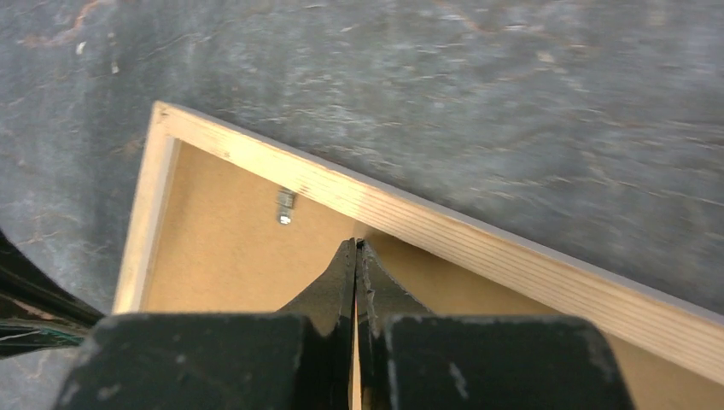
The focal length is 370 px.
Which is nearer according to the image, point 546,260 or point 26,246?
point 546,260

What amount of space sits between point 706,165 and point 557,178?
0.041m

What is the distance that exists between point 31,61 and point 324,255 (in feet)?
1.064

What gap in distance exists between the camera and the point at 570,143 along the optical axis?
13.0 centimetres

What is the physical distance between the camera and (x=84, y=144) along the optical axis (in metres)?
0.273

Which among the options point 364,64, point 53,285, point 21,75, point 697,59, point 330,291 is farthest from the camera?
point 21,75

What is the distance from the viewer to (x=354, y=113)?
6.65 inches

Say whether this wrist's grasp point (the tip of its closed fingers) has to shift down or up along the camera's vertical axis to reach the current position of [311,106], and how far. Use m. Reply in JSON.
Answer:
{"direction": "up", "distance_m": 0.065}

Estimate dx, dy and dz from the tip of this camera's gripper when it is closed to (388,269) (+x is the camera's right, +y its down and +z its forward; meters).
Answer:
(0.014, 0.010, 0.005)

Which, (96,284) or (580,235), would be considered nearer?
(580,235)

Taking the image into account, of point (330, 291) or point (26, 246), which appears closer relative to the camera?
point (330, 291)

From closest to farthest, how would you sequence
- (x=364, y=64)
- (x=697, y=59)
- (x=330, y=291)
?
(x=330, y=291) < (x=697, y=59) < (x=364, y=64)

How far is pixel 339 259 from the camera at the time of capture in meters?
0.118

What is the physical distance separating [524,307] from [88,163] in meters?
0.303

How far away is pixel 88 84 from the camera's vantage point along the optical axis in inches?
10.53

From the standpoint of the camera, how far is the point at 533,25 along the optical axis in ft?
0.440

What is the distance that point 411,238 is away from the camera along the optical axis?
0.452ft

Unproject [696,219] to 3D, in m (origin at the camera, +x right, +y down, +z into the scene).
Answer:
(0.106, 0.004, 0.115)

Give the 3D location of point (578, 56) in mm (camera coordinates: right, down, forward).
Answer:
(76, -52, 128)

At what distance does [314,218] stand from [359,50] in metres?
0.078

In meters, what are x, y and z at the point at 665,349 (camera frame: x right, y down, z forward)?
(0.087, 0.041, 0.104)

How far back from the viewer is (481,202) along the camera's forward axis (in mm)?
145

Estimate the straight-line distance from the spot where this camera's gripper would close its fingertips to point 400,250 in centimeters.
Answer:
1.8

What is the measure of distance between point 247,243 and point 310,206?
43mm

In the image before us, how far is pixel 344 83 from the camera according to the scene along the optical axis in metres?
0.170

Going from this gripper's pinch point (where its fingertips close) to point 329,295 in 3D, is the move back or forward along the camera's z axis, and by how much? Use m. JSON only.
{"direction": "back", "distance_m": 0.062}

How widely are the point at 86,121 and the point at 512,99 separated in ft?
0.959
